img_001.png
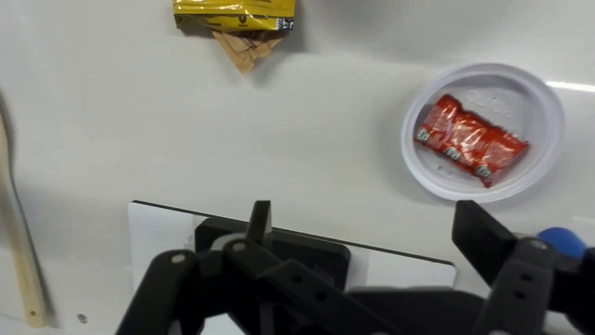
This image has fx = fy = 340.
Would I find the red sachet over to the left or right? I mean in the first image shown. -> right
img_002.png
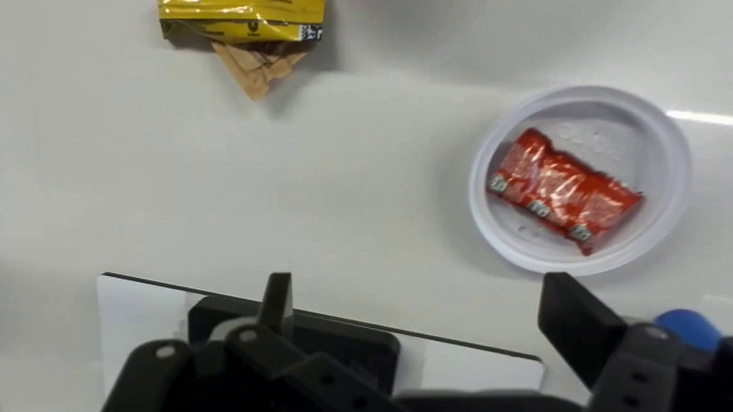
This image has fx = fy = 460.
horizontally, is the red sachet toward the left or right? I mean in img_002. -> right
